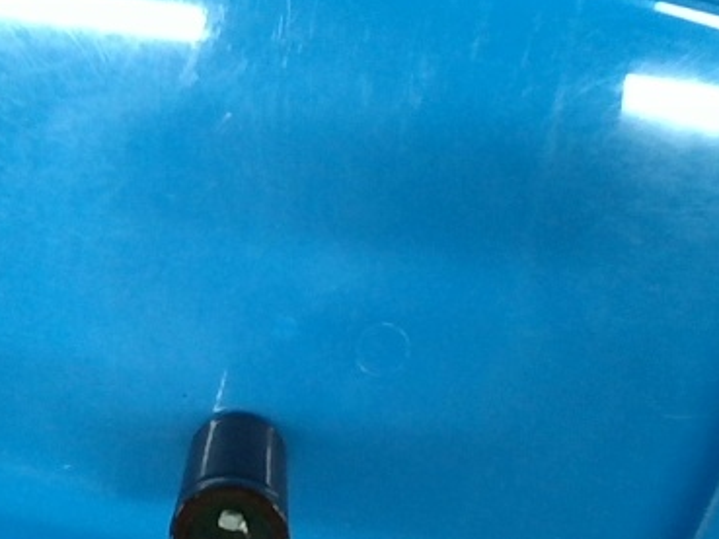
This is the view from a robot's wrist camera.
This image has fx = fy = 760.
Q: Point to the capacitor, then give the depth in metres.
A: (230, 503), 0.184 metres
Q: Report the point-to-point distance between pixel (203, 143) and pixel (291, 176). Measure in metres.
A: Around 0.025 metres, point to point.
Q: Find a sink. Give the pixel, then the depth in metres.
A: I don't see a sink.
